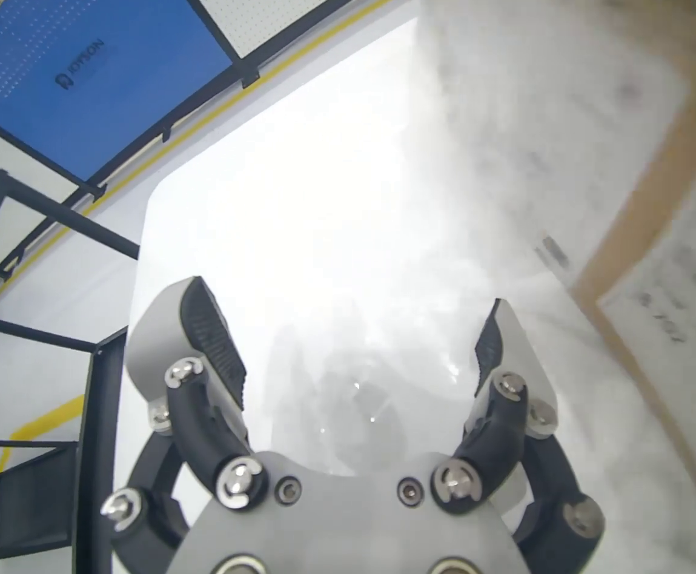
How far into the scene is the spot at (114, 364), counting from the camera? About 607mm.
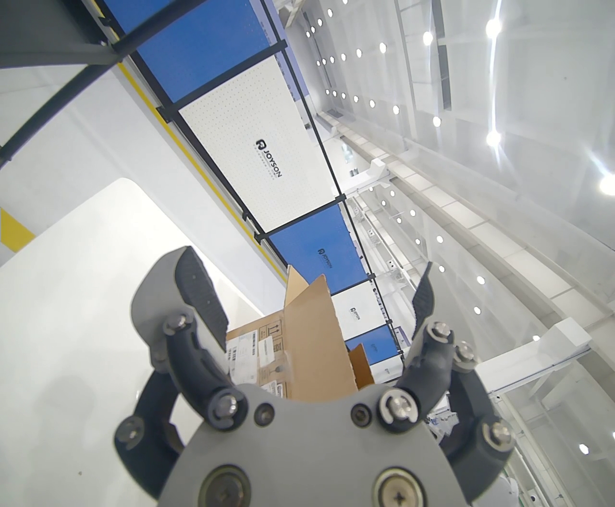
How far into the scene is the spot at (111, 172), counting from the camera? About 1169mm.
